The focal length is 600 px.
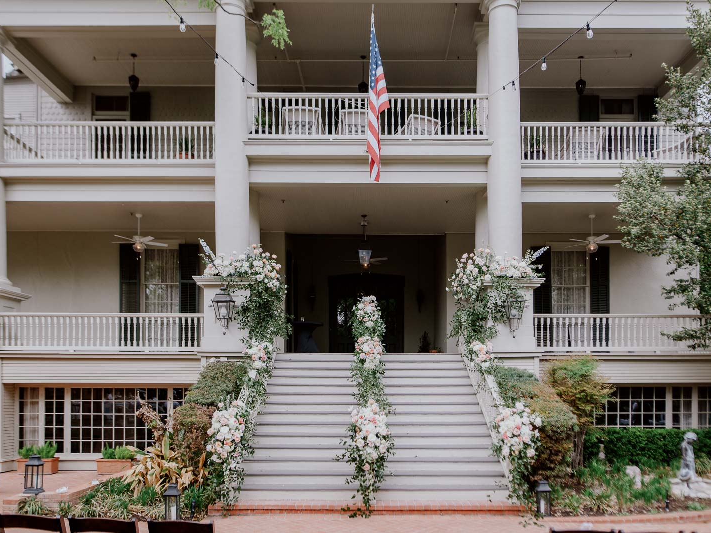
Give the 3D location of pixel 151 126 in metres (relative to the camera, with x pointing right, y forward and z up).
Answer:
(-4.19, 12.34, 2.88)

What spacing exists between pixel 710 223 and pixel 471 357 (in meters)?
4.45

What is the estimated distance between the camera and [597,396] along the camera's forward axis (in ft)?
31.5

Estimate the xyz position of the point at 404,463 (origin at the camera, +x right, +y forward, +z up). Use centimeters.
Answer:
(72, 883, -291)

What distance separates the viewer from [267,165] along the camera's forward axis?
11.7 m

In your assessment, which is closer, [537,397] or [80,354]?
[537,397]

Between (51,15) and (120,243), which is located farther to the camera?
(120,243)

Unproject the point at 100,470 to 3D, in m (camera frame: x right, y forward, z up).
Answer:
(-4.60, 10.87, -3.68)

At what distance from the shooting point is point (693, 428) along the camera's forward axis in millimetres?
11428

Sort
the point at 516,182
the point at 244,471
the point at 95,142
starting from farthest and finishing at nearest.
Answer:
1. the point at 95,142
2. the point at 516,182
3. the point at 244,471

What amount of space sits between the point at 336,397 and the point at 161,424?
286 cm

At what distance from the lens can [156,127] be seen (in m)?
14.5

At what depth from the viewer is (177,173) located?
11.9 metres

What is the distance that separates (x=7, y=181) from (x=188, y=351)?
16.5 feet

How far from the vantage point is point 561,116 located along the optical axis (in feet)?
48.8

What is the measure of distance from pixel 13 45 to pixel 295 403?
9.22 m

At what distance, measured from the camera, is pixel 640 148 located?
12732 millimetres

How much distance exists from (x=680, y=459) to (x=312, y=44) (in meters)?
11.0

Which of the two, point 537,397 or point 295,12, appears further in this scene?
point 295,12

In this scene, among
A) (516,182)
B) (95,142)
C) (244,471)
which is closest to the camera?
(244,471)

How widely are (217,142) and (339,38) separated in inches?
154

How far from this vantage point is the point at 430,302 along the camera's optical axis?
17.4 metres

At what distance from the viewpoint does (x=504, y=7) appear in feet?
36.8
